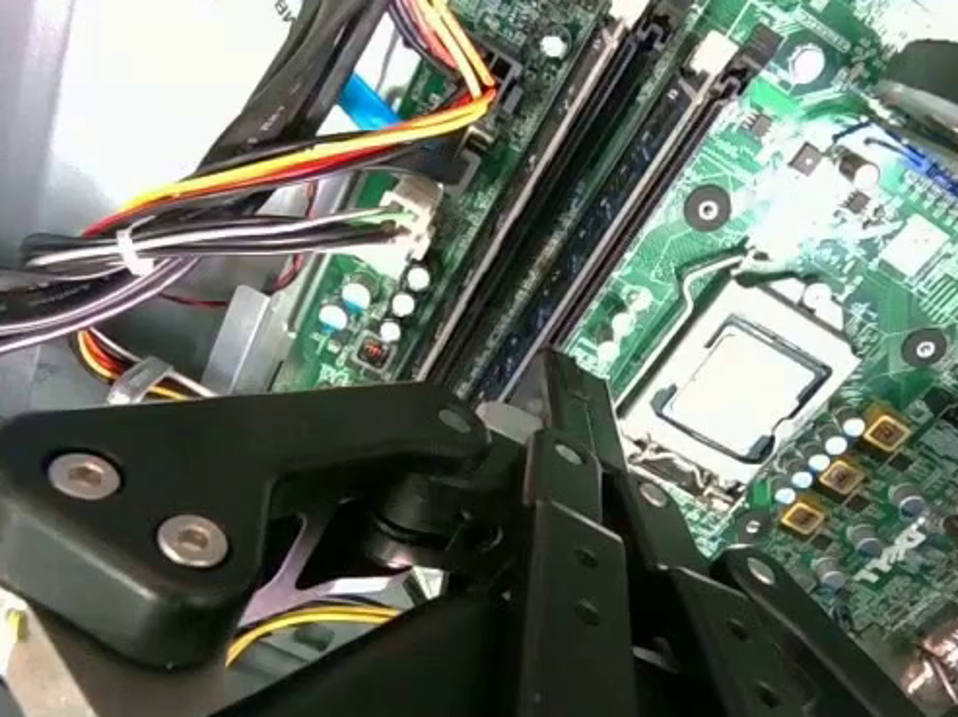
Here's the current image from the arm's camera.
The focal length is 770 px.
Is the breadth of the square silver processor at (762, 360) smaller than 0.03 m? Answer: nope
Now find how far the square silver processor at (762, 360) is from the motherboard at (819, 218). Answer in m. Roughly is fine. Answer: approximately 0.04 m
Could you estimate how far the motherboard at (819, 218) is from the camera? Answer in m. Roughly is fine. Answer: approximately 0.20 m
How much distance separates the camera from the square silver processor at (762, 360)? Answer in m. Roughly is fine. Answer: approximately 0.21 m
